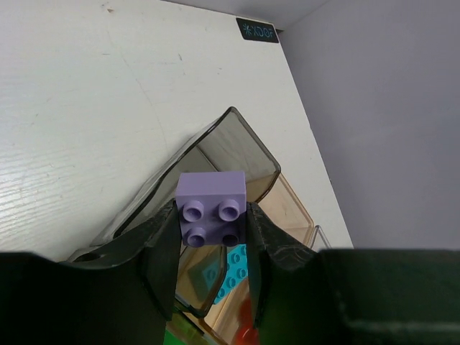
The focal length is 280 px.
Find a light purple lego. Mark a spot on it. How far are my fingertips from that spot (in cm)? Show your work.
Where the fingertips would meet: at (214, 207), depth ≈ 14.9 cm
Light purple lego: at (210, 198), depth ≈ 12.8 cm
Ahead = object depth − fingertip depth = 12.8 − 14.9 = -2.1 cm
Right of the fingertips ≈ -0.1 cm
Down from the fingertips ≈ -0.6 cm
Distance = √(ahead² + right² + down²) = √((-2.1)² + (-0.1)² + (-0.6)²) = 2.2 cm
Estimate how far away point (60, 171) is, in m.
0.202
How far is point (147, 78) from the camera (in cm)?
27.6
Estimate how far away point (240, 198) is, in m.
0.128
